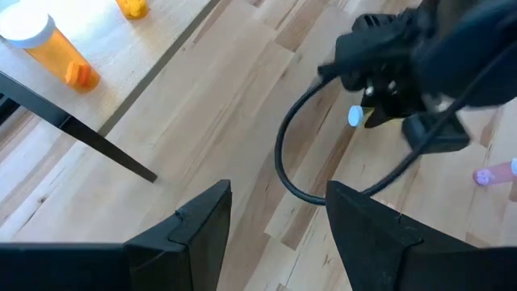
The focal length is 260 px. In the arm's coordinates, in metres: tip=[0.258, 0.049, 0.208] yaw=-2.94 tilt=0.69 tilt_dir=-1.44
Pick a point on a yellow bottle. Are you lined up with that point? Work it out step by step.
Yellow bottle: at (29, 31)
Spot straight below the gripper: (258, 223)
Error right in the image ≈ -0.140 m
Error up in the image ≈ 0.091 m
Image right, in the arm's axes = (cos(yaw), sin(yaw)) = (cos(-2.94), sin(-2.94)) = (-0.980, -0.200)
Image up, in the arm's axes = (-sin(yaw), cos(yaw)) = (0.200, -0.980)
Move = error right × image right + error up × image up = -0.140 × (-0.980, -0.200) + 0.091 × (0.200, -0.980) = (0.155, -0.061) m
Target = tip + move = (0.258, 0.049) + (0.155, -0.061) = (0.413, -0.012) m
Distance to move = √(0.155² + (-0.061)²) = 0.167 m
Lined up (within 0.02 m)? 0.167 ≥ 0.02, so no
